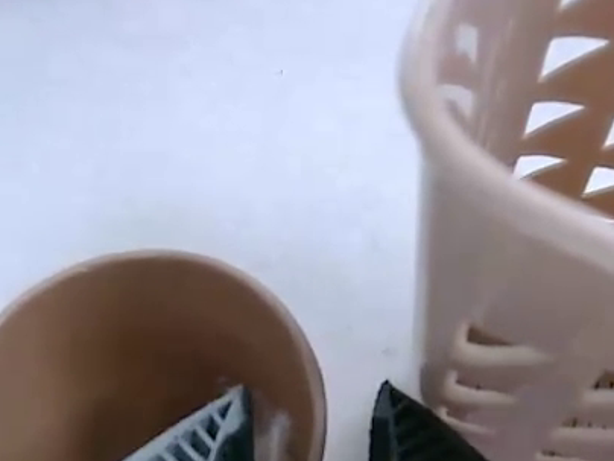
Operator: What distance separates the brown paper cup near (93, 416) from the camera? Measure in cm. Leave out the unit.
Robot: 17.4
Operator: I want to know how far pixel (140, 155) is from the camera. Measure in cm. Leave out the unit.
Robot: 26.7
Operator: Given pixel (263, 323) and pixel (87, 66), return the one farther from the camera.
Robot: pixel (87, 66)
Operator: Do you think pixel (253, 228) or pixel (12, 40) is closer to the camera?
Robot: pixel (253, 228)
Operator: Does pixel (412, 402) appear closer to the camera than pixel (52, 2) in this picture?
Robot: Yep.
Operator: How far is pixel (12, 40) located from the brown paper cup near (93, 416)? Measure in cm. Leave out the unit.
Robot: 20.3
